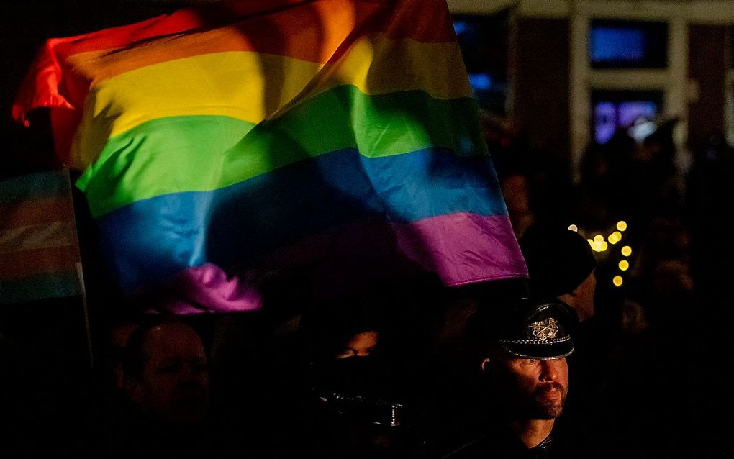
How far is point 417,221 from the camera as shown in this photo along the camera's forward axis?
3219mm

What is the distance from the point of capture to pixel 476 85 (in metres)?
9.91

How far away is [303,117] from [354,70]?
1.07 feet

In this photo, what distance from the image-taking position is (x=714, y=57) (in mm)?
11344

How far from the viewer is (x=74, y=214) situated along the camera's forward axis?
10.7ft

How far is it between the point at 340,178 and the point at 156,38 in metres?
1.06

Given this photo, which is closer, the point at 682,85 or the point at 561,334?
the point at 561,334

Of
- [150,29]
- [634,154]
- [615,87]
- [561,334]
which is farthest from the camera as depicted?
[615,87]

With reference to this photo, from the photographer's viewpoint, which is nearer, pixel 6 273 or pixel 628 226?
pixel 6 273

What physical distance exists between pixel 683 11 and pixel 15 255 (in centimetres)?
1028

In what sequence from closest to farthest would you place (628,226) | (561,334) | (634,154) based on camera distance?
(561,334), (628,226), (634,154)

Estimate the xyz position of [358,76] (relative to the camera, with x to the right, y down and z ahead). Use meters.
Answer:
(-0.04, -0.66, 3.41)

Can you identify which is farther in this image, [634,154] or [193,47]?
[634,154]

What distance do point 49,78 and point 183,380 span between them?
1.37 meters

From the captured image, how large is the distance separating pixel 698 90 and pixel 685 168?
2252 mm

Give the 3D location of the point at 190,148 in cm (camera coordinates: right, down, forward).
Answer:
(-69, -32, 311)

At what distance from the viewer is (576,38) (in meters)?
10.4

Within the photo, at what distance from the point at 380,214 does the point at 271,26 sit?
100cm

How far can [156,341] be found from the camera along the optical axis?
3104 millimetres

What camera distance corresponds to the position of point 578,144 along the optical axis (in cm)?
1048

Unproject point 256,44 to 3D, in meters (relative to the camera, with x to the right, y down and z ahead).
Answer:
(-0.48, -0.80, 3.42)

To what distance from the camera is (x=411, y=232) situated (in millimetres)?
3201

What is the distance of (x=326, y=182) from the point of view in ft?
10.6
